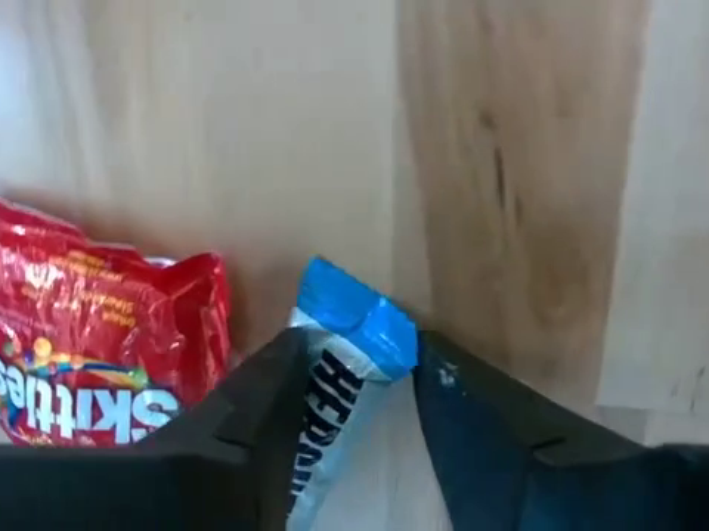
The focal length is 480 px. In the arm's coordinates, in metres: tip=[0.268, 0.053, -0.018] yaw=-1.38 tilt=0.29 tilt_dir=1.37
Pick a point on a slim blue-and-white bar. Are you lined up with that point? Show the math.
Slim blue-and-white bar: pixel (343, 375)
Going straight down, the gripper lands at: (367, 352)
Gap right in the picture ≈ -0.002 m
Gap up in the picture ≈ 0.002 m
Picture right, in the arm's axes = (cos(yaw), sin(yaw)) = (cos(-1.38), sin(-1.38)) = (0.190, -0.982)
Picture up, in the arm's axes = (-sin(yaw), cos(yaw)) = (0.982, 0.190)
Move = gap right × picture right + gap up × picture up = -0.002 × (0.190, -0.982) + 0.002 × (0.982, 0.190) = (0.002, 0.002) m
Goal = tip + move = (0.268, 0.053) + (0.002, 0.002) = (0.270, 0.055) m
Length of the move = √(0.002² + 0.002²) = 0.003 m
Lined up (within 0.02 m)? 0.003 < 0.02, so yes
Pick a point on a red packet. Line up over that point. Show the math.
Red packet: pixel (86, 332)
Going straight down, the gripper lands at: (367, 352)
Gap right in the picture ≈ -0.054 m
Gap up in the picture ≈ 0.009 m
Picture right, in the arm's axes = (cos(yaw), sin(yaw)) = (cos(-1.38), sin(-1.38)) = (0.190, -0.982)
Picture up, in the arm's axes = (-sin(yaw), cos(yaw)) = (0.982, 0.190)
Move = gap right × picture right + gap up × picture up = -0.054 × (0.190, -0.982) + 0.009 × (0.982, 0.190) = (-0.001, 0.055) m
Goal = tip + move = (0.268, 0.053) + (-0.001, 0.055) = (0.267, 0.108) m
Length of the move = √((-0.001)² + 0.055²) = 0.055 m
Already lined up (within 0.02 m)? 0.055 ≥ 0.02, so no
